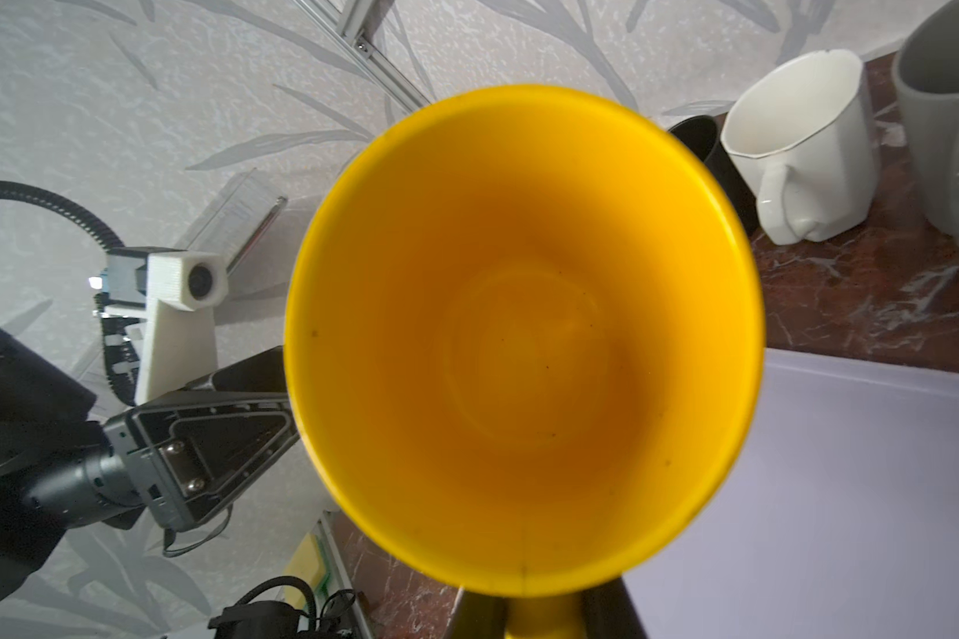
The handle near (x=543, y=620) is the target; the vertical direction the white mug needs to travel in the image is down.
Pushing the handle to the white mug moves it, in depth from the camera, farther
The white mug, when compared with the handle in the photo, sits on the right.
